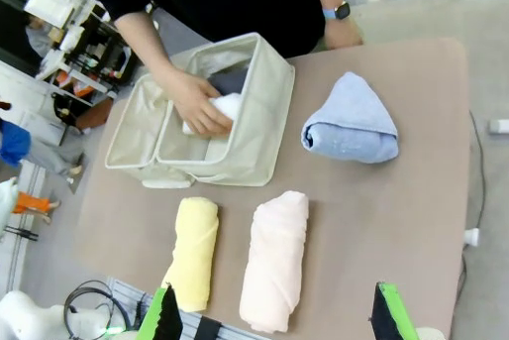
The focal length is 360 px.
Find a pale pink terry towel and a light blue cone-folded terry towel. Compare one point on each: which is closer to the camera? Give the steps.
Pale pink terry towel: pixel (271, 290), depth ≈ 56.8 cm
Light blue cone-folded terry towel: pixel (353, 127), depth ≈ 50.8 cm
Comparison: 50.8 < 56.8
Closer: light blue cone-folded terry towel
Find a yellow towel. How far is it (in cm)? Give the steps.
Position in the image: (187, 274)
Edge pixels: (183, 311), (197, 198)
Apparent span = sqrt((197 - 183)^2 + (311 - 198)^2) = 114 px
True span ≈ 23.3 cm
Distance = focal length * true span / apparent span = 360 * 23.3 / 114 = 73.6 cm
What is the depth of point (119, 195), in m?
1.023
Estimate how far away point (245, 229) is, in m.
0.720
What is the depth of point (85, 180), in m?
3.139
